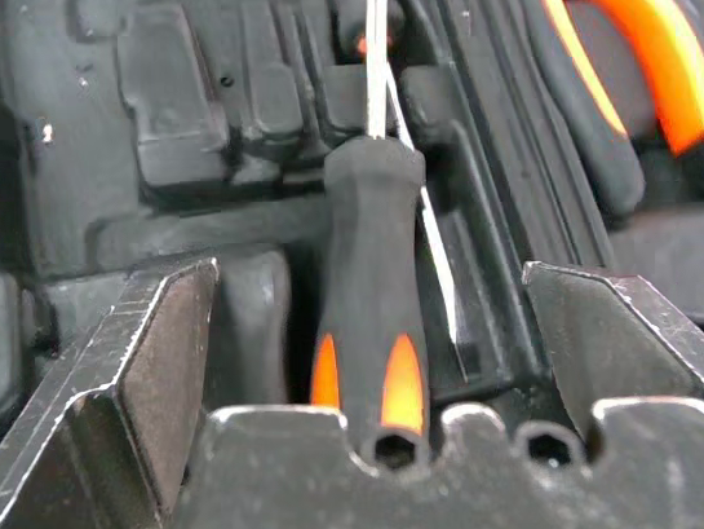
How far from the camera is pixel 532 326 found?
0.387 ft

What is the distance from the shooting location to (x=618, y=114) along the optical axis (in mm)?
145

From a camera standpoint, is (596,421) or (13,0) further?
(13,0)

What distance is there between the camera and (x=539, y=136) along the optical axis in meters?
0.128

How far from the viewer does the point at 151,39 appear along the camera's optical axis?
0.127 metres

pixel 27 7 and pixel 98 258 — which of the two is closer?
pixel 98 258

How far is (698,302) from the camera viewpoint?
12.6cm

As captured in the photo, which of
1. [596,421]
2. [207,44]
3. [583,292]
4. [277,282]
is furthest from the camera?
[207,44]

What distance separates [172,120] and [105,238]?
0.034 m

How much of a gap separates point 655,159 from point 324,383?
0.371ft

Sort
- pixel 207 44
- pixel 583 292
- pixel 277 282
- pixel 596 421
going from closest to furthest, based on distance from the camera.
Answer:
pixel 596 421
pixel 583 292
pixel 277 282
pixel 207 44

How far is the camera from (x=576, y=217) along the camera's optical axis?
12.3cm

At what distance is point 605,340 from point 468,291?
0.045 meters

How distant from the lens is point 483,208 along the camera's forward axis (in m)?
0.126

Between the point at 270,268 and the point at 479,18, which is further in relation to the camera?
the point at 479,18

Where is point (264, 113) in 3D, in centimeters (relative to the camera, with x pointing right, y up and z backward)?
(-2.1, 3.7, -12.4)

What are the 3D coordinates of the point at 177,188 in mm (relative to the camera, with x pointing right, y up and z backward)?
(-42, 18, -122)

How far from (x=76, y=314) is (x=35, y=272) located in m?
0.017

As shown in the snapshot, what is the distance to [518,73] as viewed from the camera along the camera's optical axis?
133 millimetres

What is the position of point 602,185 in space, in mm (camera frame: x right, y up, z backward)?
(62, 20, -128)

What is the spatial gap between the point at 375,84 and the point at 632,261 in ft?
0.252

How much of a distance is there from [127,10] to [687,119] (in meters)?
0.163

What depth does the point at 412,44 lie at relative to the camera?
0.465 feet
